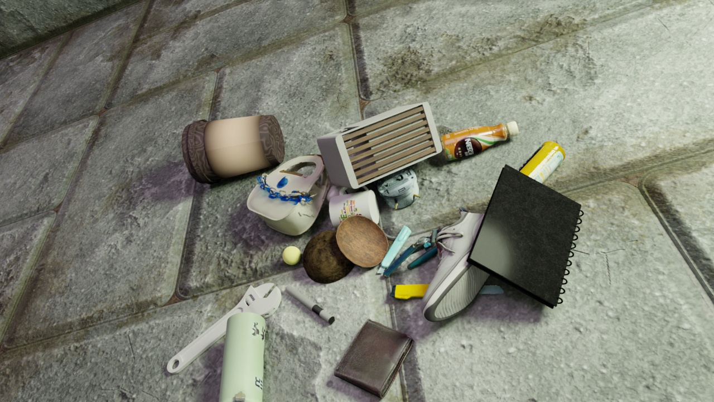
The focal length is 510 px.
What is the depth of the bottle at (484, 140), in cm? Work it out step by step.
Opposite edges: (443, 149), (518, 128)
Physical size across the line of sight ≈ 17.3 cm
Size in pixels = sqrt((518 - 443)^2 + (149 - 128)^2) = 78 px
Depth = focal length * physical size / size in pixels = 510 * 17.3 / 78 = 113.1 cm
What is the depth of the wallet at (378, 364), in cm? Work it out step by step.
Opposite edges: (389, 327), (358, 386)
Physical size across the line of sight ≈ 11.8 cm
Size in pixels = sqrt((389 - 358)^2 + (386 - 327)^2) = 67 px
Depth = focal length * physical size / size in pixels = 510 * 11.8 / 67 = 89.8 cm
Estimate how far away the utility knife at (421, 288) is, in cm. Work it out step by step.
Opposite edges: (391, 291), (503, 291)
Physical size across the line of sight ≈ 20.6 cm
Size in pixels = 503 - 391 = 112 px
Depth = focal length * physical size / size in pixels = 510 * 20.6 / 112 = 93.8 cm
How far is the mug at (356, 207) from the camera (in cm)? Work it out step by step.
Opposite edges: (328, 206), (378, 206)
Physical size across the line of sight ≈ 10.8 cm
Size in pixels = 378 - 328 = 50 px
Depth = focal length * physical size / size in pixels = 510 * 10.8 / 50 = 110.2 cm
